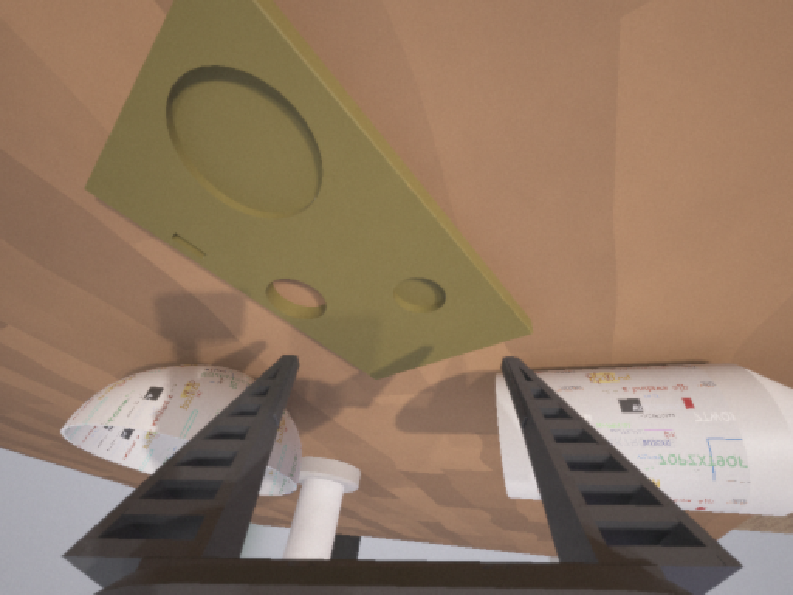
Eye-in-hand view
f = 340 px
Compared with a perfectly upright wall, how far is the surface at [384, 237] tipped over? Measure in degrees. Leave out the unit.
90

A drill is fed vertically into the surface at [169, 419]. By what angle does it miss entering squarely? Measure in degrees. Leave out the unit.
86

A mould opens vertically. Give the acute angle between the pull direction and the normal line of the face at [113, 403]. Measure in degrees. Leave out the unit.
82

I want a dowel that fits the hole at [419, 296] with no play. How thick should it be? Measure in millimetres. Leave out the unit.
25

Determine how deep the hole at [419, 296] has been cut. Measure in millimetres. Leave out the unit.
5

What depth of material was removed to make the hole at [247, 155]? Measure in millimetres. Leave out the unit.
4

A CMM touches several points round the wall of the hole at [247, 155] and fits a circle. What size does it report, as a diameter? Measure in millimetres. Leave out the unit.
52

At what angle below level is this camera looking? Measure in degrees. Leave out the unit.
41

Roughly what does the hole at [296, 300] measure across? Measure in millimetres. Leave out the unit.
31

